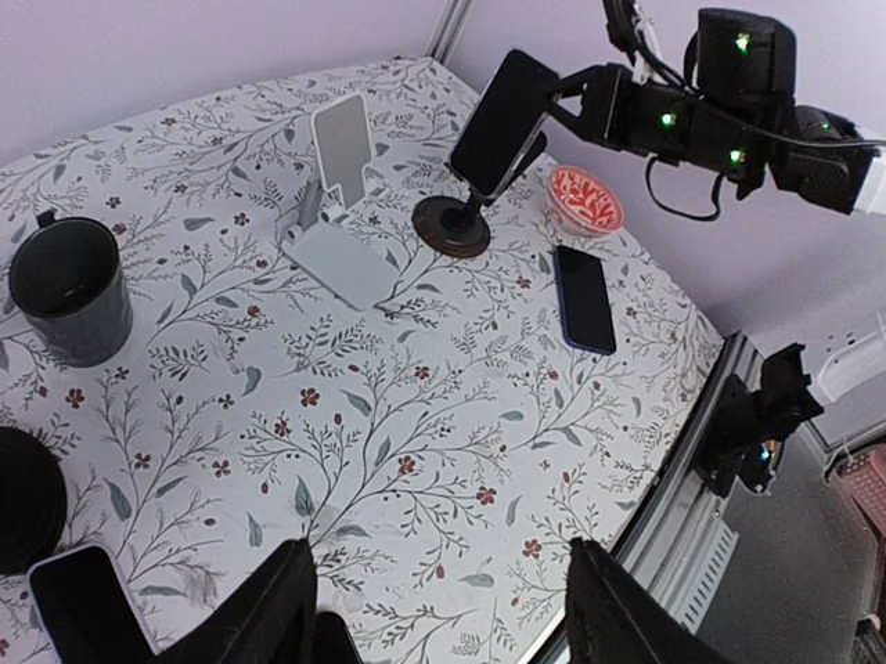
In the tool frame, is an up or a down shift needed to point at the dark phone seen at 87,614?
It's down in the gripper's frame.
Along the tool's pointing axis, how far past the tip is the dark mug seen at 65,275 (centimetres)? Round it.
22 centimetres along the approach axis.
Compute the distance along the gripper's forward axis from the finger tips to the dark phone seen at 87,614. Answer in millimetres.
About 46 millimetres.
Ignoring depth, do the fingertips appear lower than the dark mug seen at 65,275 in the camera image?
Yes.
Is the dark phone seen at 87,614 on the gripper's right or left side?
Should be left.
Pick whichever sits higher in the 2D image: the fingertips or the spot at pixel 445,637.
The fingertips are higher in the 2D image.
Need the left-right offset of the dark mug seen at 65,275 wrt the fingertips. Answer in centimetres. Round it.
I'd say 30 centimetres to the left.
